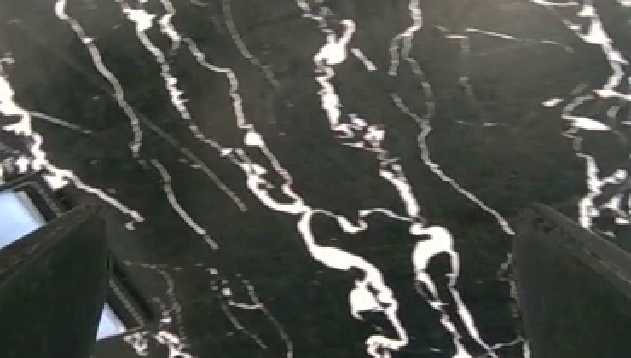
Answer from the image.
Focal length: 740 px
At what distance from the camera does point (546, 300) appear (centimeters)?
13

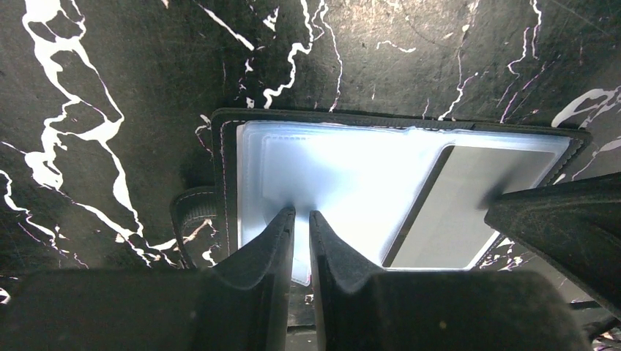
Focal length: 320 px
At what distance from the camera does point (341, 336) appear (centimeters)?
6

